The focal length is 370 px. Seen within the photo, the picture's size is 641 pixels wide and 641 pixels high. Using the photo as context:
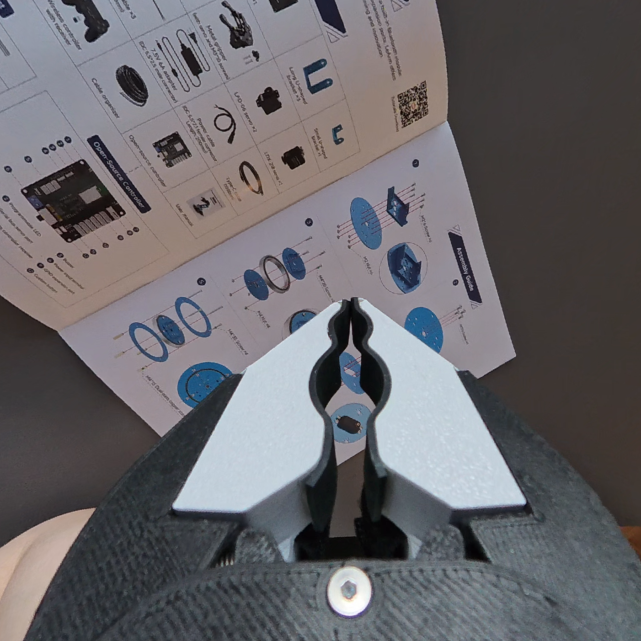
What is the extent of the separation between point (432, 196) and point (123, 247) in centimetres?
20.2

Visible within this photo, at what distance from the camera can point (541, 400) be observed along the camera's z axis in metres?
0.351

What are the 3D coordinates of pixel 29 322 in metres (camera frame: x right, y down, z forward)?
(-0.171, 0.002, 0.239)

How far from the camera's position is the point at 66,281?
22.7cm

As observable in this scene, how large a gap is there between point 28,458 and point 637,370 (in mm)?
552

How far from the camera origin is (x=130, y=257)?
0.230m

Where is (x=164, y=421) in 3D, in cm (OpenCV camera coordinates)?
(-11.0, 7.4, 27.7)

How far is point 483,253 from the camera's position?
28.5cm

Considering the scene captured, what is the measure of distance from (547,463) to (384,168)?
0.738 feet

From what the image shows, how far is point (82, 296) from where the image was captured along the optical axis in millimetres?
234

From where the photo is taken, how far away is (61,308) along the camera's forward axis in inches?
9.22

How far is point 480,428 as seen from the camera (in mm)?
76

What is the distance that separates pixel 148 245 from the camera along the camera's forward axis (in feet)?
0.753

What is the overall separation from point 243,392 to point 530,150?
288 mm

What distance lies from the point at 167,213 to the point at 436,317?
20.6cm

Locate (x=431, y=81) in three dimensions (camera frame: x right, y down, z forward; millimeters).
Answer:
(70, -146, 226)

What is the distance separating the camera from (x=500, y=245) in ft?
0.939
